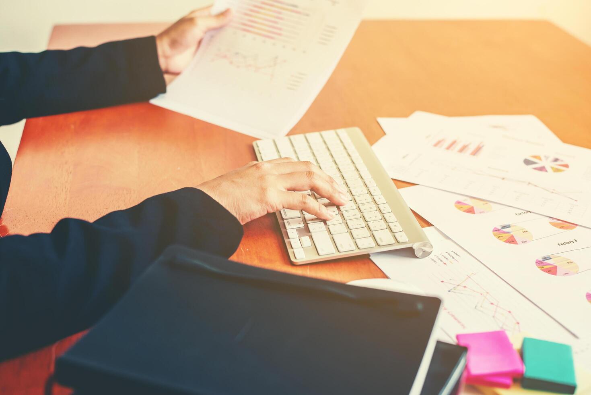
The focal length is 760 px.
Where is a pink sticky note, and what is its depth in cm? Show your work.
Location: (491, 354)
Edges: (456, 337), (523, 369)
Apparent size = √((523 - 456)² + (369 - 337)²) = 74 px
Actual size ≈ 7.2 cm
Depth = focal length × actual size / apparent size = 760 × 7.2 / 74 = 73.9 cm
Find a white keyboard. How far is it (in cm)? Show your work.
Location: (363, 205)
Edges: (280, 138), (422, 257)
Apparent size = √((422 - 280)² + (257 - 138)²) = 185 px
Actual size ≈ 22.8 cm
Depth = focal length × actual size / apparent size = 760 × 22.8 / 185 = 93.7 cm
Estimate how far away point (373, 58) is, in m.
1.420
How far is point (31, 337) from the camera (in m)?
0.759
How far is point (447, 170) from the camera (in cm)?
106.2
